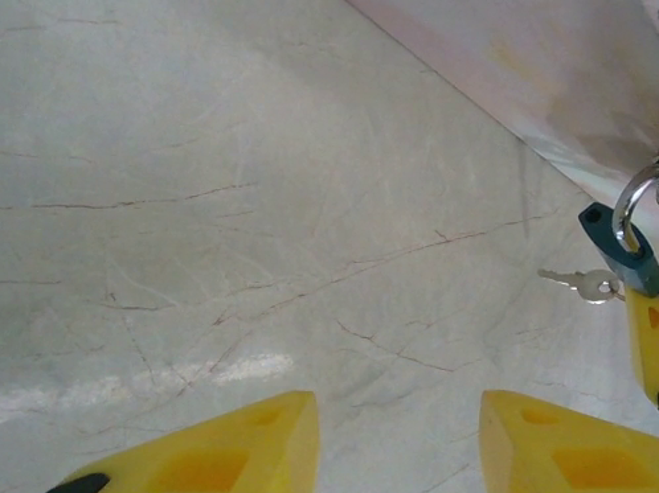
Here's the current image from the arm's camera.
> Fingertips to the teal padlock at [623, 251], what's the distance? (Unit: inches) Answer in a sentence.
Distance from the claw tips to the teal padlock at [623, 251] is estimated at 3.4 inches.
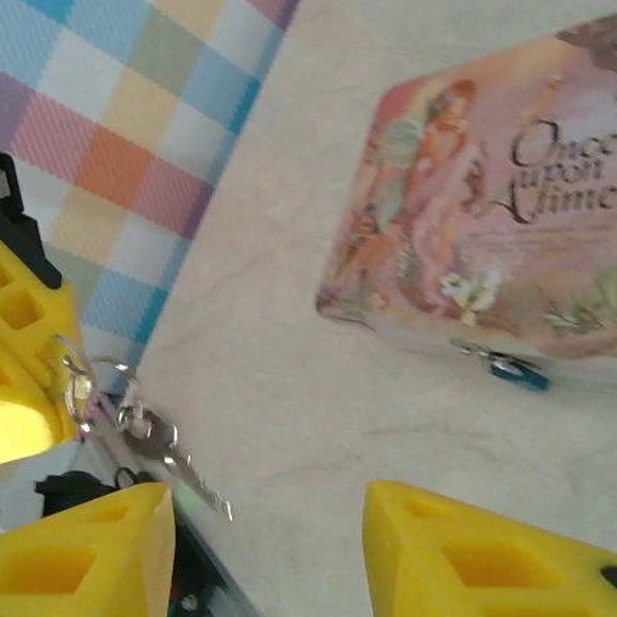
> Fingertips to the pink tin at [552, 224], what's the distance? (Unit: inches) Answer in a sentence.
Distance from the claw tips to the pink tin at [552, 224] is estimated at 9.5 inches.
